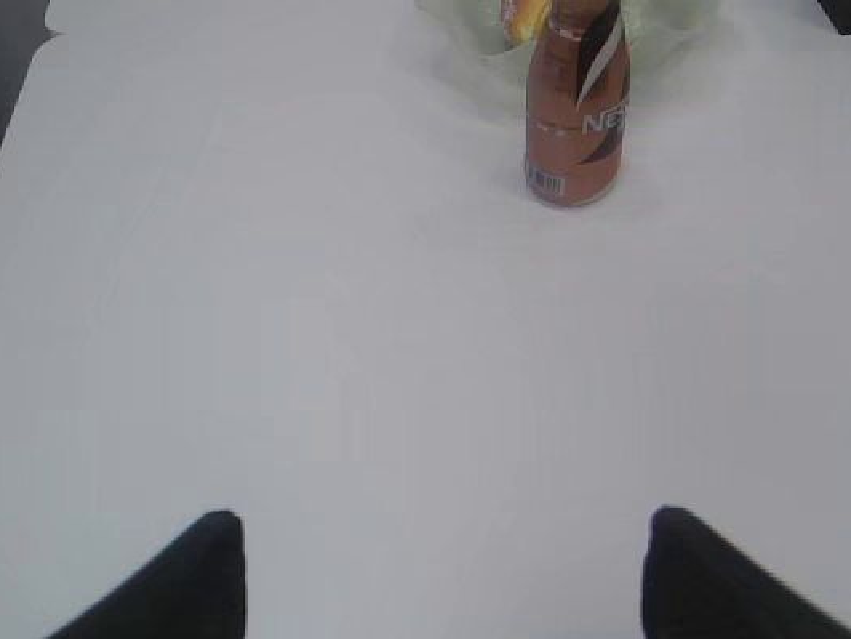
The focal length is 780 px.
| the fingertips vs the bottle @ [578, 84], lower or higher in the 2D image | Lower. |
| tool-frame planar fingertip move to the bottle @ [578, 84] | 7 cm right; 6 cm up. |
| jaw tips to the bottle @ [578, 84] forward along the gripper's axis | 34 cm. |
